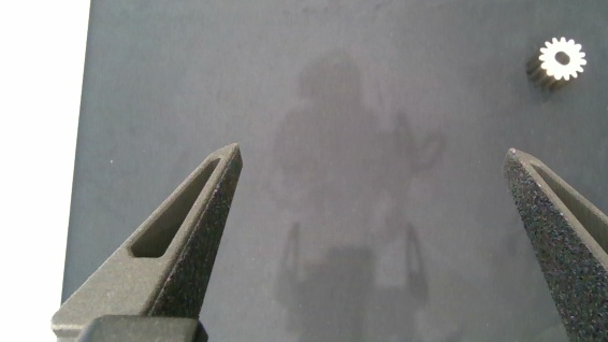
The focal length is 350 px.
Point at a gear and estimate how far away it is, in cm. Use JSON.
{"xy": [554, 66], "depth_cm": 31.5}
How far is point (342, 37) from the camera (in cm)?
34.7
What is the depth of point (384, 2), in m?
0.35
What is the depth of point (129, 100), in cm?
33.3
